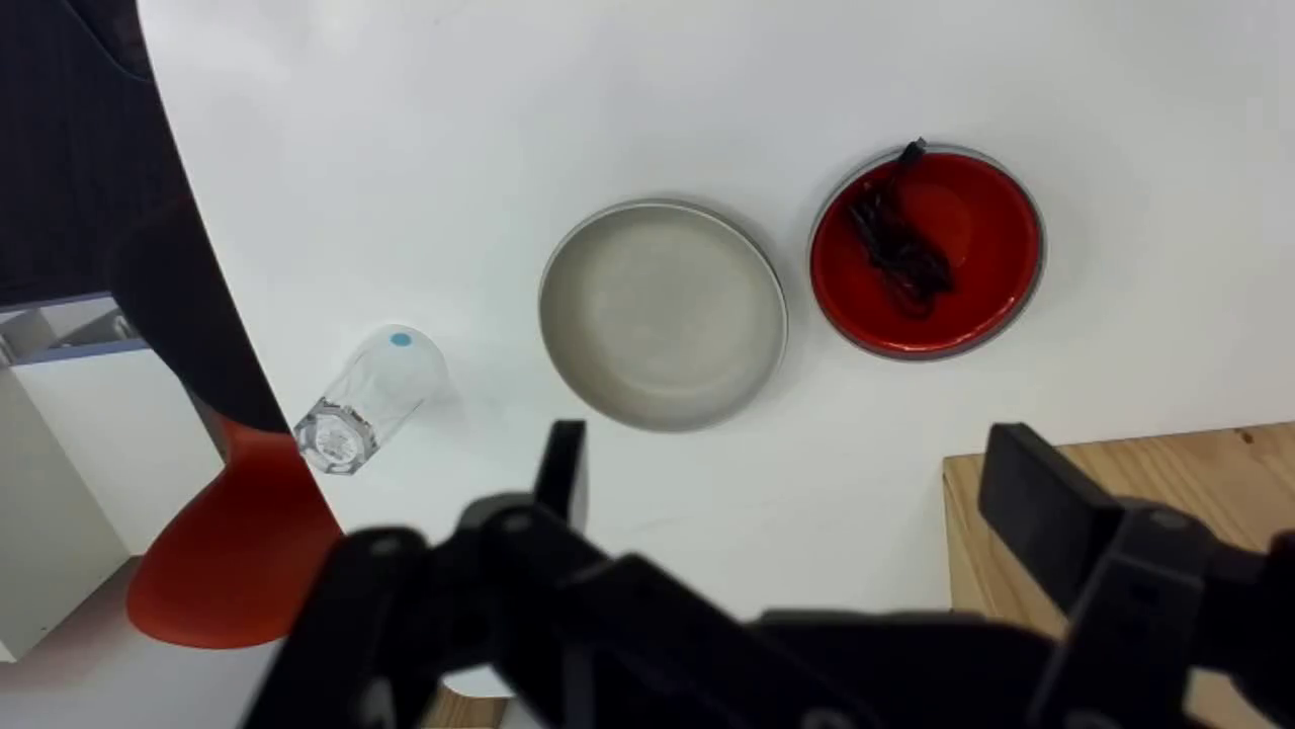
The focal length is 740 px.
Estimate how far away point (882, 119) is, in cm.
59.3
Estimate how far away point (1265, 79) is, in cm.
54.2
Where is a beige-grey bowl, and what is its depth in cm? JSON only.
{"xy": [663, 314], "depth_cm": 69.1}
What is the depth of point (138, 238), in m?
1.014
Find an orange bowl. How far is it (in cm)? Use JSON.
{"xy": [997, 295], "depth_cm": 58.4}
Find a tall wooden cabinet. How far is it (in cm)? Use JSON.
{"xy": [1184, 467], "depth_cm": 64.4}
